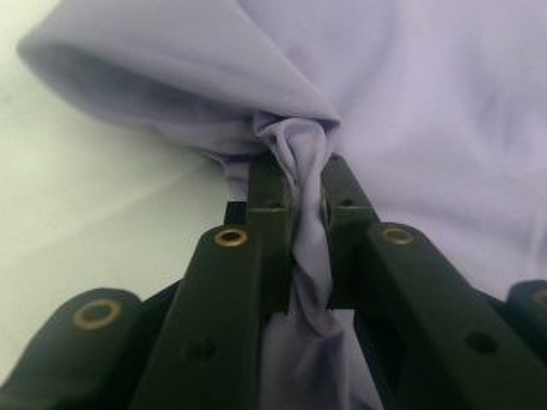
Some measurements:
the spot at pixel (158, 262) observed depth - 4 inches.
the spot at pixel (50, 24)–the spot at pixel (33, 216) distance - 2 inches.
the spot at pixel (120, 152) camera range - 4 inches.
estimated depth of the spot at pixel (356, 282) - 3 inches.
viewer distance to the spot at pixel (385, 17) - 5 inches.
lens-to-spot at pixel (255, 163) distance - 4 inches.
